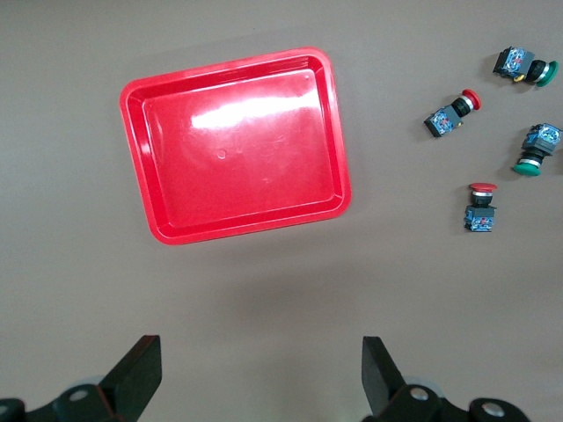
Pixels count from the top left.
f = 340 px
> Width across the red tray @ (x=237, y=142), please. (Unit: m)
Around 0.330 m, I'd say.
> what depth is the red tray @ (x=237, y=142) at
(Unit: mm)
About 556 mm from the camera.
